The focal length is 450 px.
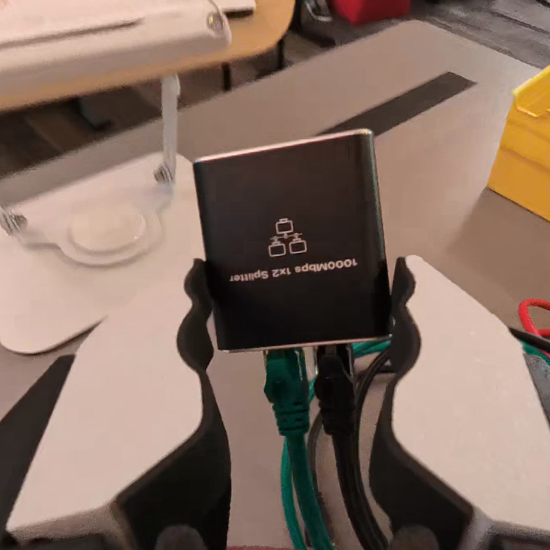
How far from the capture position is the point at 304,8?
2.698 m

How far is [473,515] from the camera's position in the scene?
0.058 metres

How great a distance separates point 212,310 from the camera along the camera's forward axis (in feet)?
0.418

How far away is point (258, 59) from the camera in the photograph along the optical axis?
7.478 ft

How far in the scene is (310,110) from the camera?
567 mm

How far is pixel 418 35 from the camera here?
724 millimetres

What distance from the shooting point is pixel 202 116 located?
0.549 m

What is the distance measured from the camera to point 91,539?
0.059 metres

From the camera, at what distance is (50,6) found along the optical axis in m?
0.259
